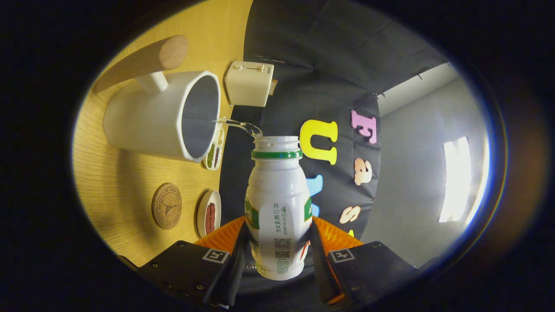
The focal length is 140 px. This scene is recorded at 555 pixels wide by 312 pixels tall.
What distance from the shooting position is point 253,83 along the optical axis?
0.404 m

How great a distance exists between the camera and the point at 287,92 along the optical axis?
2.889 ft

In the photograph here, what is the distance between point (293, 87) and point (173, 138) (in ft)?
3.373

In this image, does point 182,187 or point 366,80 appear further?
point 366,80

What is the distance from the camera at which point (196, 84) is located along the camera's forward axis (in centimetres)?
8.9

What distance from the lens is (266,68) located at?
0.394 m

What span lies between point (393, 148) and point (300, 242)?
8.303ft

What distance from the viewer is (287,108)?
2.876 ft

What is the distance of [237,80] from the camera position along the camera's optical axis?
0.382m

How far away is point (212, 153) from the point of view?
1.324ft

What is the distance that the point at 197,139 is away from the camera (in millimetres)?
114

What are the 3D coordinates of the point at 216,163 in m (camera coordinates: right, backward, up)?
(-0.225, -0.460, -0.006)

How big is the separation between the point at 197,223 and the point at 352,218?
3.755 ft

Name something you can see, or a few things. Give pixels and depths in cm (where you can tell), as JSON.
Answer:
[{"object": "round cork coaster", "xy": [166, 206], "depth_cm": 16.3}, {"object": "small white toaster", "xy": [249, 84], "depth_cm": 40.7}, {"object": "round wooden handle", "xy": [143, 60]}, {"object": "bottle", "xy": [279, 208], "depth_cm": 9.5}, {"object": "white cup", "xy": [147, 123]}]

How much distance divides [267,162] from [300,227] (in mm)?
64

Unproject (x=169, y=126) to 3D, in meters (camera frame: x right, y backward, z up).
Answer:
(-0.068, -0.065, 0.024)

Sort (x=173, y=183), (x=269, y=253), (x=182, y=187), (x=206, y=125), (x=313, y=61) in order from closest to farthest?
(x=269, y=253), (x=206, y=125), (x=173, y=183), (x=182, y=187), (x=313, y=61)

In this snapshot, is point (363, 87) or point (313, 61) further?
point (363, 87)
